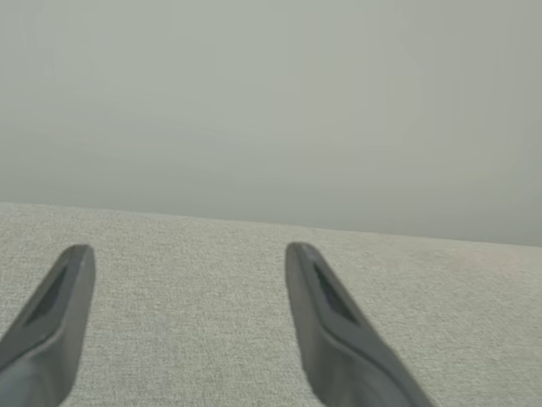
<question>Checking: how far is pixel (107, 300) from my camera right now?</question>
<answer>Maybe 309 millimetres.</answer>
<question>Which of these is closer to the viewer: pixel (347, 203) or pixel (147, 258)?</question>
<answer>It's pixel (147, 258).</answer>
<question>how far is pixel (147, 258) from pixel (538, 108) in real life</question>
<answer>About 621 millimetres.</answer>
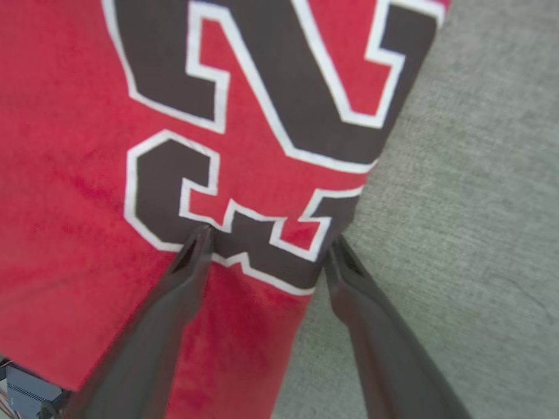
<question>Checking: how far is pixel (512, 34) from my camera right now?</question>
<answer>Maybe 70 millimetres.</answer>
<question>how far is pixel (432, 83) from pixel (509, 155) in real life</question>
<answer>About 27 millimetres.</answer>
